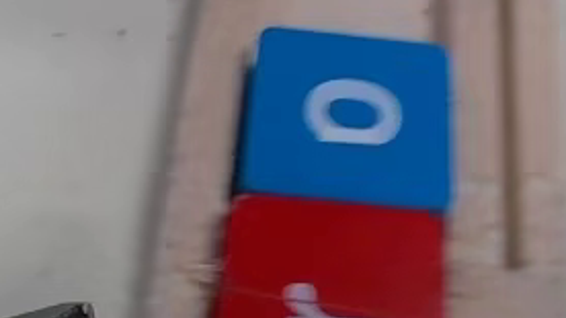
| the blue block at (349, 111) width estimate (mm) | 30 |
